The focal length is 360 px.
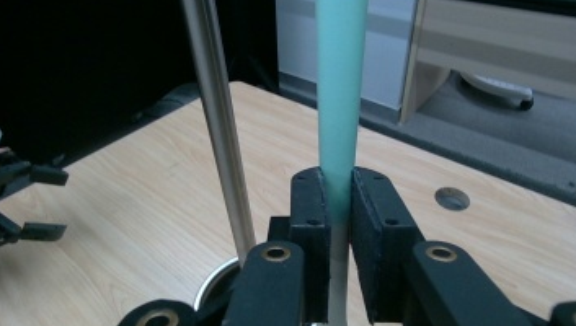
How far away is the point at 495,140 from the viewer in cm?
158.7

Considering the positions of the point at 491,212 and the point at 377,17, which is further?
the point at 377,17

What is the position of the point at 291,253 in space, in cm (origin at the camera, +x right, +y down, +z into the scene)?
(0.1, 1.8, 6.8)

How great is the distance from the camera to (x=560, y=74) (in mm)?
1217

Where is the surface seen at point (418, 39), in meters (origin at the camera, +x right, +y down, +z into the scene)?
(0.563, -0.529, 1.511)

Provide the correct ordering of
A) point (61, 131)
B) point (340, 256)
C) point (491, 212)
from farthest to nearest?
point (61, 131)
point (491, 212)
point (340, 256)

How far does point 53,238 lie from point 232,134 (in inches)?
12.31

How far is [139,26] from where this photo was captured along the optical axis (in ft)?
5.385

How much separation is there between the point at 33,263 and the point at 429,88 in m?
1.862

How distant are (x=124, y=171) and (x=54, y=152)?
1.163 metres

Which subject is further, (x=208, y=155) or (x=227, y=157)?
(x=208, y=155)

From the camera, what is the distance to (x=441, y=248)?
69 mm

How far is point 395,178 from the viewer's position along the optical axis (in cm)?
54.9

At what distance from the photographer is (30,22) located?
4.284 feet

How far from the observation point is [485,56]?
53.64 inches

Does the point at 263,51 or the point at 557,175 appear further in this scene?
the point at 263,51

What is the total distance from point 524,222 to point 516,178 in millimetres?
1105

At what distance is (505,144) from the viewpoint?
1.568 meters

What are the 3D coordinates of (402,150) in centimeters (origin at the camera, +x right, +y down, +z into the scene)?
(19.7, -2.1, 60.3)

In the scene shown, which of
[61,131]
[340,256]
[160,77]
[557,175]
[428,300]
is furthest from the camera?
[160,77]

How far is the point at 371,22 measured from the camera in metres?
1.592

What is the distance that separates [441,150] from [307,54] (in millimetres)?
833

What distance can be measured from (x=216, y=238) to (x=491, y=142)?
1524 millimetres
